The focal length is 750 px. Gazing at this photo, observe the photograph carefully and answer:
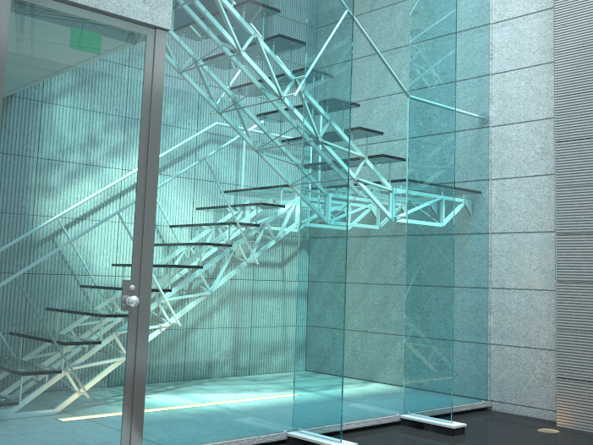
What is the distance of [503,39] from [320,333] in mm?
2856

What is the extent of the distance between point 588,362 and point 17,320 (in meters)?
3.39

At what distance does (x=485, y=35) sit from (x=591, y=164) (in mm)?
1415

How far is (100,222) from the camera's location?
348 cm

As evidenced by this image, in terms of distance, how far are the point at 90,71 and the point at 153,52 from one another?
1.17ft

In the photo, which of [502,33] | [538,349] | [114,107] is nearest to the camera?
[114,107]

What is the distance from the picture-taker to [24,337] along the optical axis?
10.6ft

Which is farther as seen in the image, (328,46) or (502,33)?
(502,33)

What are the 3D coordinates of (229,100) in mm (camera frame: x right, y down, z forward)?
(-356, -652, 3982)

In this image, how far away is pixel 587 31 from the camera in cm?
486

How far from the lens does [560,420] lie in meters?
4.84

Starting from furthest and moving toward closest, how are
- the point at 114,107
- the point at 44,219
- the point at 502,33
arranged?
the point at 502,33 → the point at 114,107 → the point at 44,219

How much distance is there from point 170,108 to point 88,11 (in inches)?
23.5

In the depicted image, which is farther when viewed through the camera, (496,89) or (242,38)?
(496,89)

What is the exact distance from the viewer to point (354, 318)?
456 centimetres

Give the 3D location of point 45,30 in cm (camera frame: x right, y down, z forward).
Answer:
(-111, -85, 333)

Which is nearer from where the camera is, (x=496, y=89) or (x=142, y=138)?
(x=142, y=138)

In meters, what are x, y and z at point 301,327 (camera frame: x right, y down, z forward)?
(0.03, 0.58, 4.21)

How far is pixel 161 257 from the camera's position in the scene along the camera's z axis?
12.1 feet

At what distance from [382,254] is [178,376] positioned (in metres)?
1.61

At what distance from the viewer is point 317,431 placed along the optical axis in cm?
405

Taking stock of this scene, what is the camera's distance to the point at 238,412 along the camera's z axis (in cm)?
397

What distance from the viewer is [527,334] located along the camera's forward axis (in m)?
5.25
